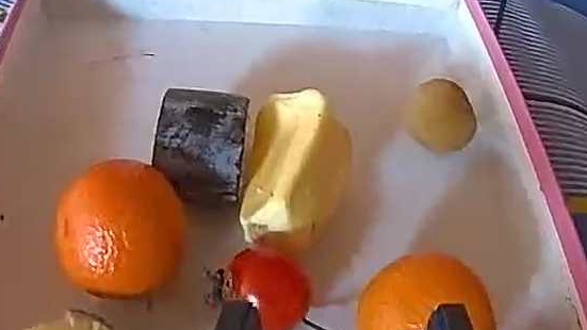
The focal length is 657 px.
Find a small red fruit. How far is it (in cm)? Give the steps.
Position in the image: (272, 289)
Endpoints: (233, 256), (304, 319)
Size in pixels = √((304 - 233)² + (319 - 256)²) = 95 px
Physical size ≈ 2.6 cm
Distance = focal length × physical size / size in pixels = 657 × 2.6 / 95 = 18.0 cm
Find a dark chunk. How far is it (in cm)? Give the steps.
Position in the image: (203, 145)
Endpoints: (192, 205), (207, 91)
Size in pixels = √((207 - 192)² + (205 - 91)²) = 115 px
Physical size ≈ 3.5 cm
Distance = focal length × physical size / size in pixels = 657 × 3.5 / 115 = 20.0 cm
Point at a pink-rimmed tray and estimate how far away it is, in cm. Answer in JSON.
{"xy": [467, 215], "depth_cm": 22.8}
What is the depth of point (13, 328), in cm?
17.1
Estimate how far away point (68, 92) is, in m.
0.235
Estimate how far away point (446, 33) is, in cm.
28.5
